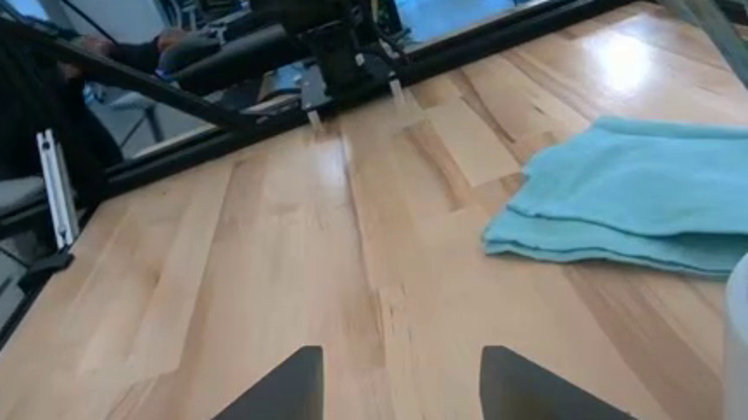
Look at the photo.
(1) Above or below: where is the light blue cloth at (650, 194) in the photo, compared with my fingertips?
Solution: In the photo, the light blue cloth at (650, 194) is above the fingertips.
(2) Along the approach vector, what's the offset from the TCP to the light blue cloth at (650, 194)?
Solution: Depth-wise, along the approach, the light blue cloth at (650, 194) lies in front of the fingers by 9in.
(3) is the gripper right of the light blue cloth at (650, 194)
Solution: No
